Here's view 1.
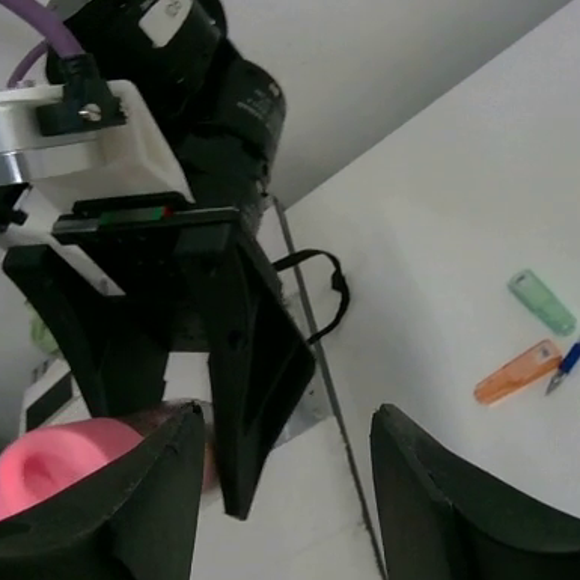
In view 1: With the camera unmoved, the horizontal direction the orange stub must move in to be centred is left.
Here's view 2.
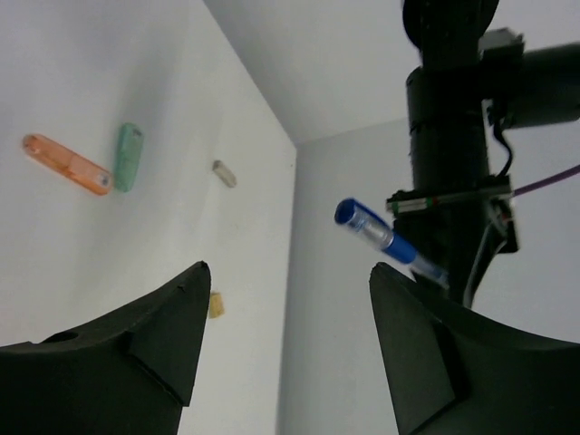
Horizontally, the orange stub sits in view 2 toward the left.
